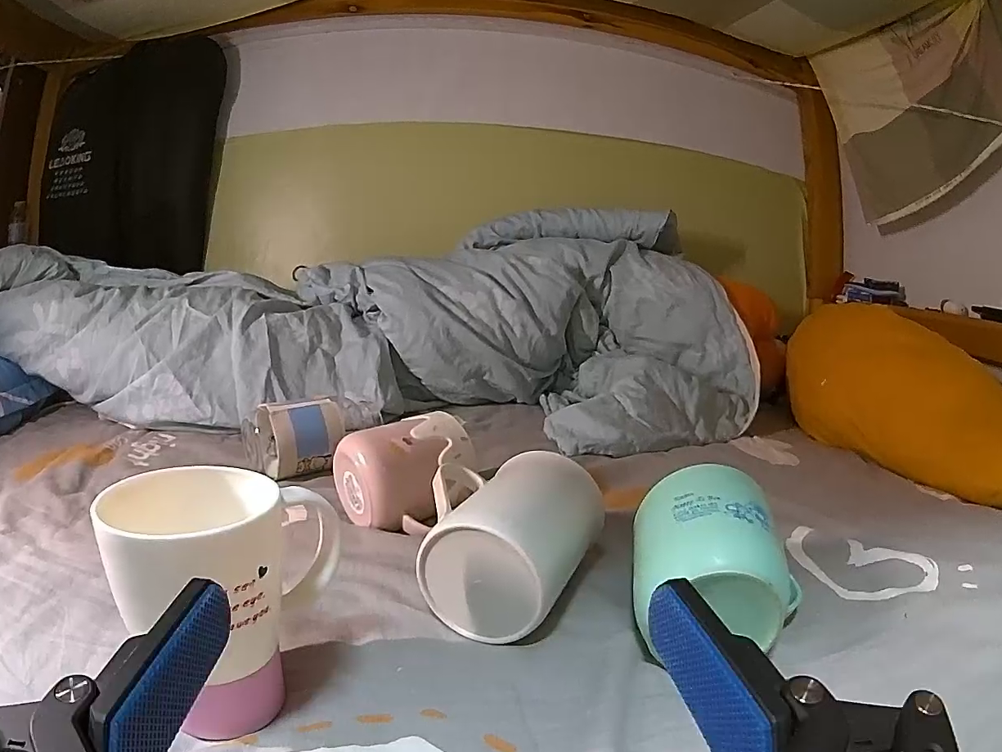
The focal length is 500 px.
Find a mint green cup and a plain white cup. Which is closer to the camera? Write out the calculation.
Mint green cup: at (703, 524), depth ~ 22.0 cm
Plain white cup: at (498, 561), depth ~ 24.2 cm
Depths: 22.0 < 24.2
Answer: mint green cup
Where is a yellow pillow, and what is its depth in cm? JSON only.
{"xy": [839, 358], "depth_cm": 57.9}
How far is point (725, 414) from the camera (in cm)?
64.9
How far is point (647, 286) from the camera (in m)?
0.773
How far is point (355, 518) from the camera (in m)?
0.398
